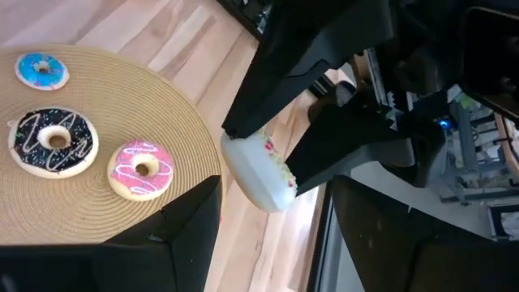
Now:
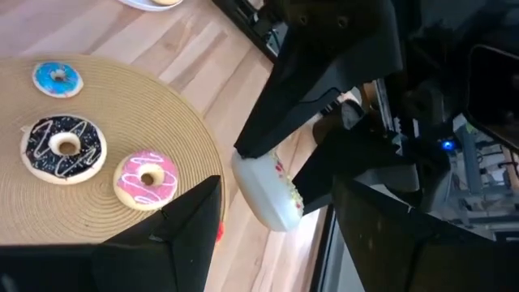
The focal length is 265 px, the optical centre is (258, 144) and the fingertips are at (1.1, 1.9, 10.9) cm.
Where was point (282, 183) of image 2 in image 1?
[273, 162]
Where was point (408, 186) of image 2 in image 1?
[403, 162]
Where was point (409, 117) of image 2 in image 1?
[402, 90]
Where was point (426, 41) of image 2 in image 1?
[418, 6]
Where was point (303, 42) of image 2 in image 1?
[289, 13]
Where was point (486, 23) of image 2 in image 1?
out of view
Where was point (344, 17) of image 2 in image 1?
out of view
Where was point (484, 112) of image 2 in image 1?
[480, 80]
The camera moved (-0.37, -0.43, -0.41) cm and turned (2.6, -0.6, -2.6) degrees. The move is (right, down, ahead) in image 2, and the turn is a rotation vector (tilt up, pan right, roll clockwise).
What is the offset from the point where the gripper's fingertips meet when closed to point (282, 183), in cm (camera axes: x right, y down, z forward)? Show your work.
Same point in image 1: (273, 162)
Lens distortion: small
With the camera's turn undone = (273, 162) rotated by (-2.6, 0.6, 2.6) degrees = (275, 175)
Shift in y = 175 − 183 = -8 px, too small to triangulate
Estimated depth ≈ 11.3 cm
Right of the camera = (x − centre x) × depth ÷ focal length = (282 − 258) × 11.3 ÷ 265 = 1.0 cm
Down from the camera = (y − centre y) × depth ÷ focal length = (183 − 144) × 11.3 ÷ 265 = 1.7 cm
From the fingertips = (right, down, depth) − fingertips = (1.0, 1.7, 11.3) − (1.1, 1.9, 10.9) = (-0.1, -0.2, 0.4) cm
Between the fingers? yes
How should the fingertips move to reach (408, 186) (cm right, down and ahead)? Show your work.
Same point in image 1: (403, 162)
Lens distortion: small
With the camera's turn undone = (403, 162) rotated by (-2.6, 0.6, 2.6) degrees = (406, 181)
Shift in y = 181 − 186 = -5 px, too small to triangulate
Estimated depth ≈ 14.7 cm
Right of the camera = (x − centre x) × depth ÷ focal length = (408 − 258) × 14.7 ÷ 265 = 8.3 cm
Down from the camera = (y − centre y) × depth ÷ focal length = (186 − 144) × 14.7 ÷ 265 = 2.3 cm
From the fingertips = (right, down, depth) − fingertips = (8.3, 2.3, 14.7) − (1.1, 1.9, 10.9) = (7.2, 0.4, 3.8) cm
Between the fingers? no
